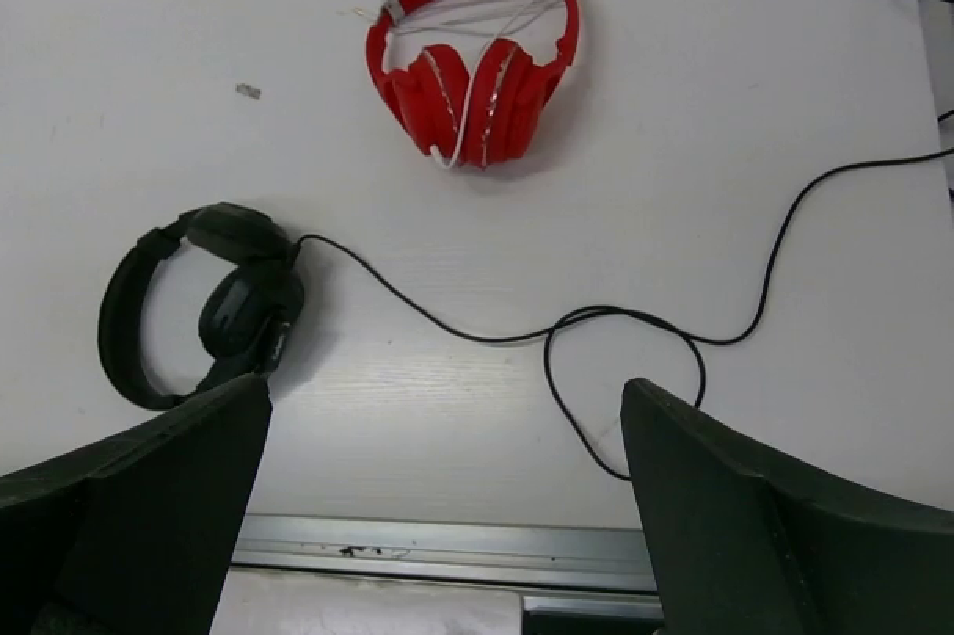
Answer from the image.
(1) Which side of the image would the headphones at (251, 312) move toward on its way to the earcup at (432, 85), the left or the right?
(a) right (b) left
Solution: a
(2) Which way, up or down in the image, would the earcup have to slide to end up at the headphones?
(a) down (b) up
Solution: a
